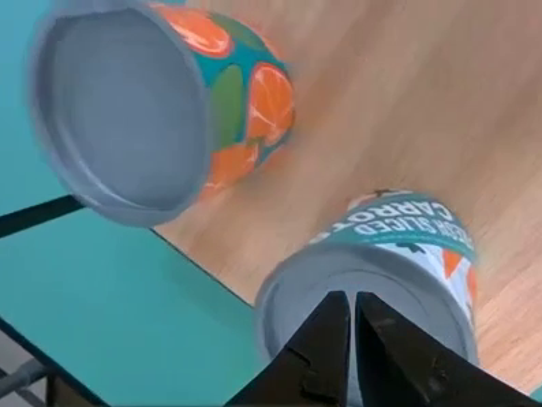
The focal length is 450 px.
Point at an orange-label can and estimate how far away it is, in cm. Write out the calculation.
Location: (142, 114)
Edge pixels: (27, 95), (286, 136)
Span in the image = √((286 - 27)² + (136 - 95)²) = 262 px
Real span ≈ 8.1 cm
Depth = focal length · real span / span in the image = 450 · 8.1 / 262 = 13.9 cm
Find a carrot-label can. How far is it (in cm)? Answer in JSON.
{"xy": [395, 264], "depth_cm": 11.8}
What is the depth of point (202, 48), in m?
0.117
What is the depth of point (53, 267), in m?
0.303
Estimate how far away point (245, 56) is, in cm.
13.5
